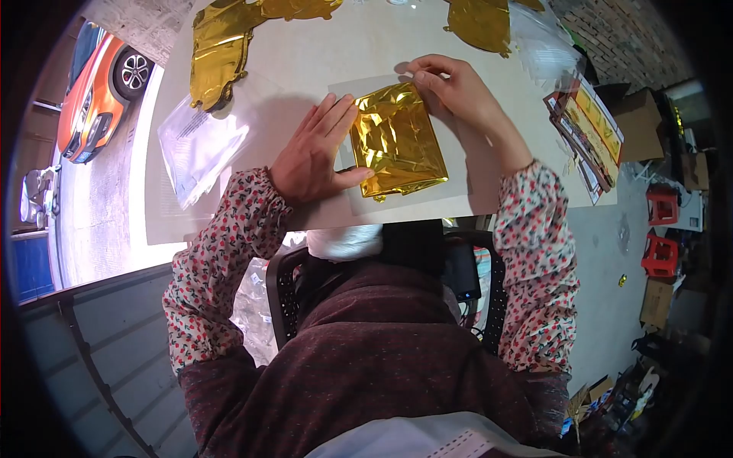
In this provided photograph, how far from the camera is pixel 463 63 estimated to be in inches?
8.29

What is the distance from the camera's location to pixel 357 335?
0.883ft

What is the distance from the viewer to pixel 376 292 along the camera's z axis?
1.219 ft

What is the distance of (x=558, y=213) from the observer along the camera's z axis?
212mm

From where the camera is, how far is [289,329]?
1.516 ft

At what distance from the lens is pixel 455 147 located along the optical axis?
0.29 m

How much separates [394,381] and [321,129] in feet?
1.00

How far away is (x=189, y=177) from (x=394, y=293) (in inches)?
15.41

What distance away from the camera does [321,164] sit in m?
0.26

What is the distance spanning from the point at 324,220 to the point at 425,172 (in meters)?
0.14

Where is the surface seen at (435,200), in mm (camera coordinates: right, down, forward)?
(86, -36, 300)

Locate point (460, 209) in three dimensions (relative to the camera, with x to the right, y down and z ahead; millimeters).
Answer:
(121, -24, 300)

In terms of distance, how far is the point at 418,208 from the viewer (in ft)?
0.99

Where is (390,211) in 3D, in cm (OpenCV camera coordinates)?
(2.5, -2.1, 30.1)

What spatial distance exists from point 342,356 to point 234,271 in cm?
16.7

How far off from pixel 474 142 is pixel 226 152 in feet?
1.20

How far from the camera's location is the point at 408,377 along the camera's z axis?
0.22m

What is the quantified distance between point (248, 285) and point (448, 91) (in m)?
1.31
